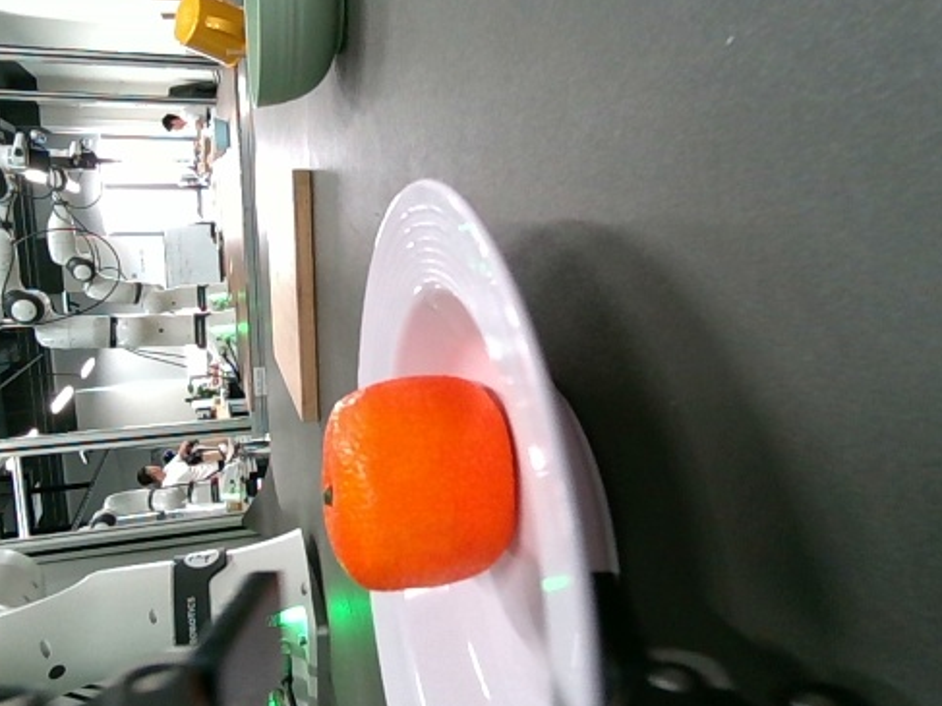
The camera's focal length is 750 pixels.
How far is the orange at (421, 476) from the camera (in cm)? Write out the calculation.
Actual size ≈ 6.3 cm
Opposite edges: (421, 376), (421, 587)
Size in pixels = 587 - 376 = 211 px
Depth = focal length × actual size / size in pixels = 750 × 6.3 / 211 = 22.4 cm
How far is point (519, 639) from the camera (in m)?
0.231
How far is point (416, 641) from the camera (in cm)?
27.9
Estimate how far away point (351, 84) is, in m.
0.469
